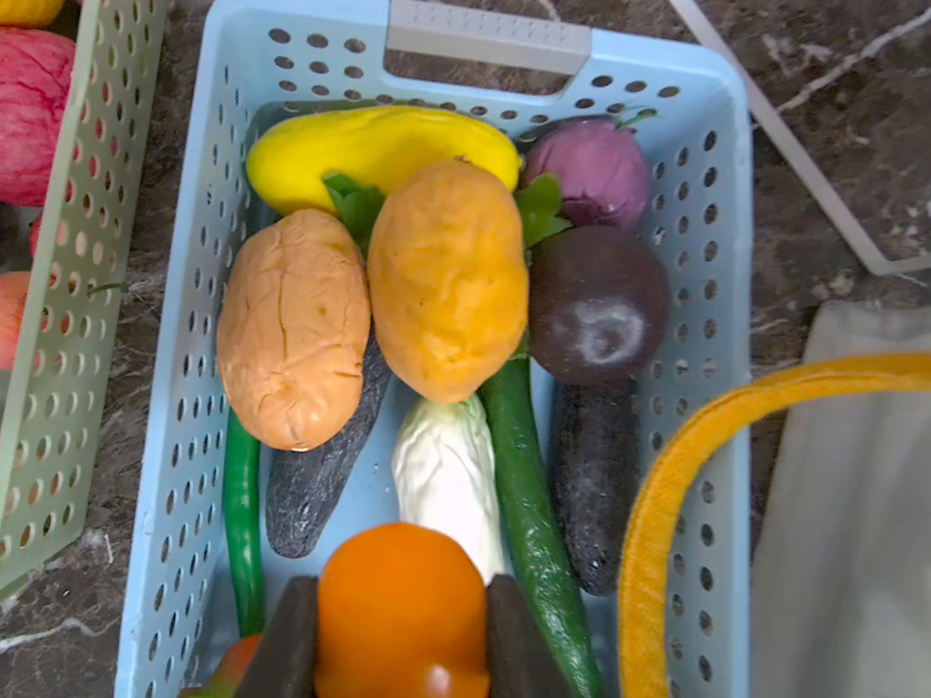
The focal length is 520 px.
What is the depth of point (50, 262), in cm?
17.3
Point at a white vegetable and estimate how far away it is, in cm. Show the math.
Location: (442, 462)
Edges: (399, 497), (494, 487)
Size in the image = √((494 - 399)² + (497 - 487)²) = 96 px
Real size ≈ 4.0 cm
Depth = focal length · real size / size in the image = 520 · 4.0 / 96 = 21.7 cm
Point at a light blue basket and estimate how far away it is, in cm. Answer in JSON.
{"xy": [294, 41], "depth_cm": 20.2}
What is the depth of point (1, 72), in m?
0.195
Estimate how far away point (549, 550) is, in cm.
22.6
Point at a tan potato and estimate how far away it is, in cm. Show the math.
Location: (294, 316)
Edges: (277, 449), (309, 209)
Size in the image = √((309 - 277)² + (449 - 209)²) = 242 px
Real size ≈ 8.8 cm
Depth = focal length · real size / size in the image = 520 · 8.8 / 242 = 18.9 cm
